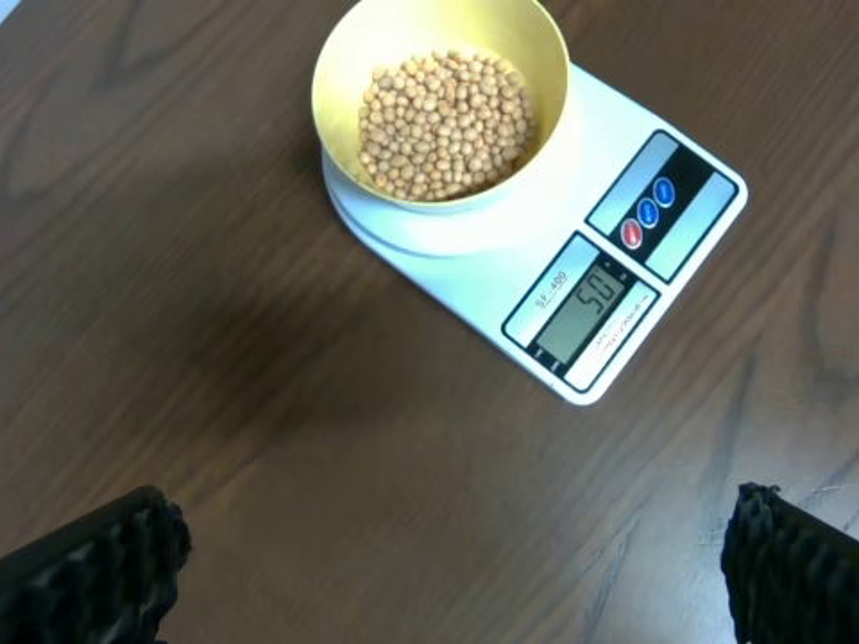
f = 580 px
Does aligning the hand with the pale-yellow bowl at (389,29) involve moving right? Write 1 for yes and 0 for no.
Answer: 0
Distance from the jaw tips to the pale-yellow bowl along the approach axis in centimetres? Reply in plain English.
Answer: Approximately 25.5 cm.
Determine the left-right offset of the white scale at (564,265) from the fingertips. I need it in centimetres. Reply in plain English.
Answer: Maybe 5.6 cm to the right.
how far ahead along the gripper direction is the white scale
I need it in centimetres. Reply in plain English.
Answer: Approximately 21.5 cm.
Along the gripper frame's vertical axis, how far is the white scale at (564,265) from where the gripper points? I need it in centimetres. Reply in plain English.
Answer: You'd move 3.5 cm down.
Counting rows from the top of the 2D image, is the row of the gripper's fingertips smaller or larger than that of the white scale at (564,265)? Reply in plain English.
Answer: The row number is larger for the gripper's fingertips.
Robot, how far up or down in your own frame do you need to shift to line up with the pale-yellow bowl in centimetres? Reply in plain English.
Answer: Nudge it 7.6 cm up.
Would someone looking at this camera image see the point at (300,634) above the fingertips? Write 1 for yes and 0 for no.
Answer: 0.
